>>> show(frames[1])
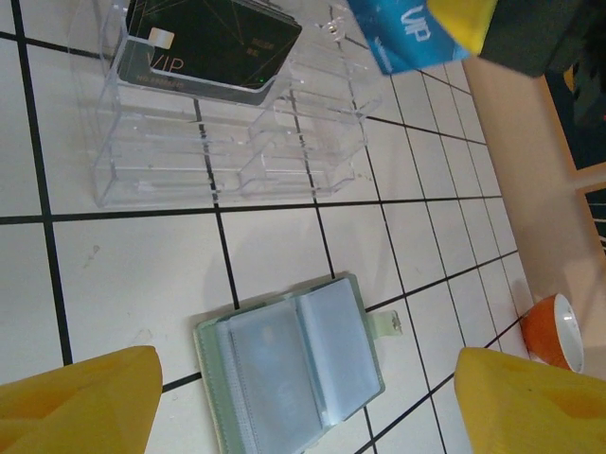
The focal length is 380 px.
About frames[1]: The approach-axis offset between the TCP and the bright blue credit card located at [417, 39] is 17 cm.
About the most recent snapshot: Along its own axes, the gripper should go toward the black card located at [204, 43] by 5 cm to the left and 7 cm up.
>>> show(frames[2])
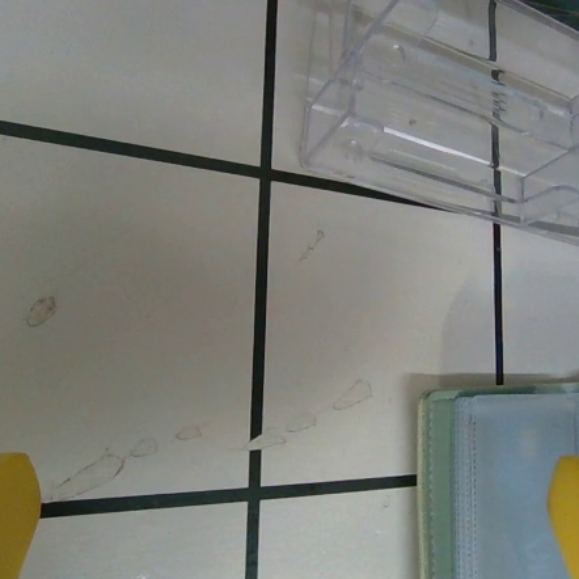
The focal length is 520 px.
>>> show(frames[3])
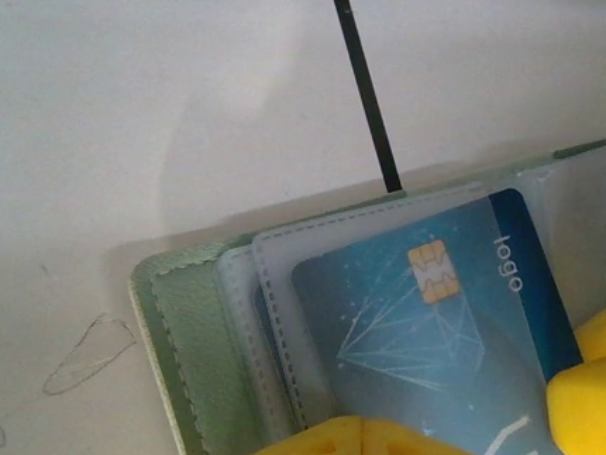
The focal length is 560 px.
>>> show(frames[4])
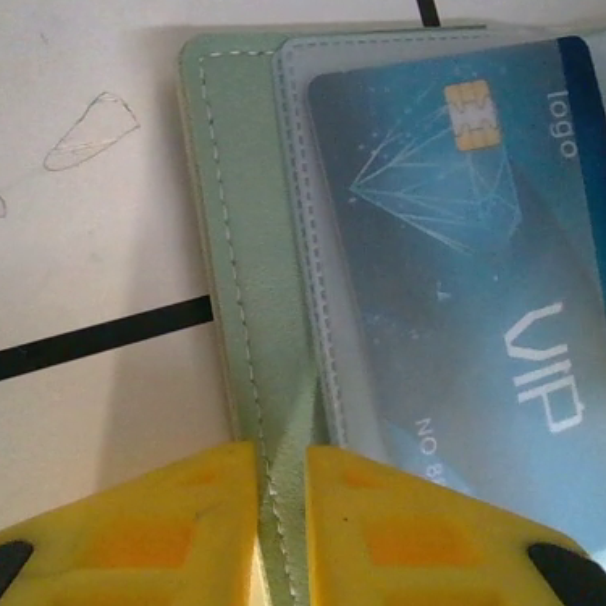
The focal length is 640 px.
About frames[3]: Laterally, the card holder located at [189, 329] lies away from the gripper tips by 3 cm to the left.
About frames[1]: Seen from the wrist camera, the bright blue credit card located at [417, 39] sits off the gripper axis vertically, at 8 cm up.
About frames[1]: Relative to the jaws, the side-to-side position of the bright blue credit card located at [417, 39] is 6 cm to the right.
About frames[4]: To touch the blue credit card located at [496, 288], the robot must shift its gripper 4 cm to the right, 2 cm up and 2 cm forward.
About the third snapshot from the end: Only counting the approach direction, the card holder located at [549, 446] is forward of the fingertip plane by 8 cm.
